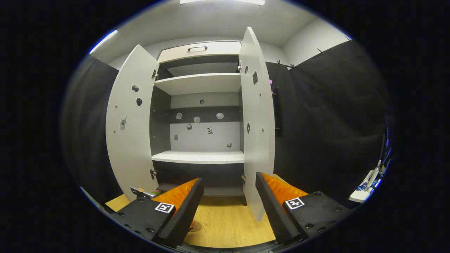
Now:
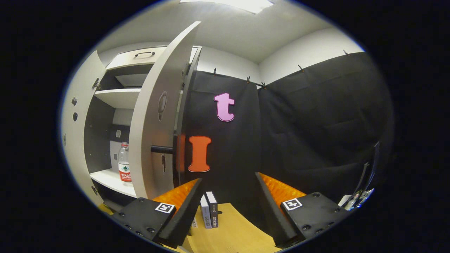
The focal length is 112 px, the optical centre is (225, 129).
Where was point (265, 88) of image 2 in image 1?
[295, 69]
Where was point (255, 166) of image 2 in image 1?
[297, 136]
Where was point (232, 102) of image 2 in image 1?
[271, 82]
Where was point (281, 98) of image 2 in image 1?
[310, 77]
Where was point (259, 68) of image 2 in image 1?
[284, 51]
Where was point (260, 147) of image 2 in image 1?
[299, 120]
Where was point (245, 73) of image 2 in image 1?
[274, 57]
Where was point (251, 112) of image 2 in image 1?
[288, 90]
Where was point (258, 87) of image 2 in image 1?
[288, 68]
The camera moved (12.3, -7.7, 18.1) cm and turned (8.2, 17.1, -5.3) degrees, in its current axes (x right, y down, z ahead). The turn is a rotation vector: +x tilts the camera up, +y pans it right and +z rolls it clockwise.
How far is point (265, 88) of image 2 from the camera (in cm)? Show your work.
Match in image 1: (295, 69)
Lens distortion: too large to triangulate
Depth by eye ≈ 103.4 cm
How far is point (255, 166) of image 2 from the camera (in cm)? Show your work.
Match in image 1: (297, 136)
Lens distortion: too large to triangulate
Depth by eye ≈ 91.1 cm
